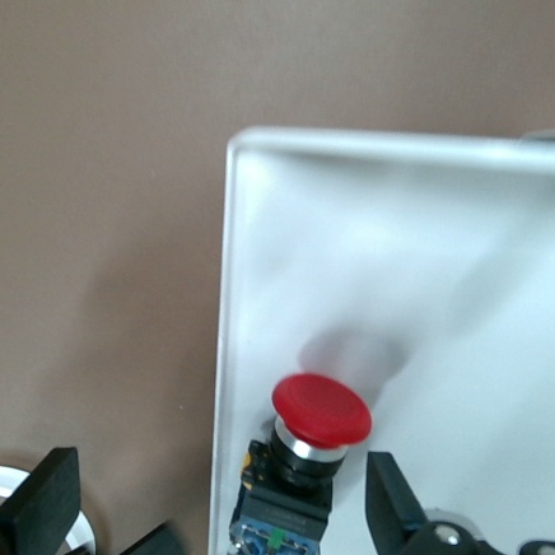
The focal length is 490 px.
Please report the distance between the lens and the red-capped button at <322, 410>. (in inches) Approx. 7.1 inches
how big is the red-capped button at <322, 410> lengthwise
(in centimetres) Approx. 3.8 centimetres
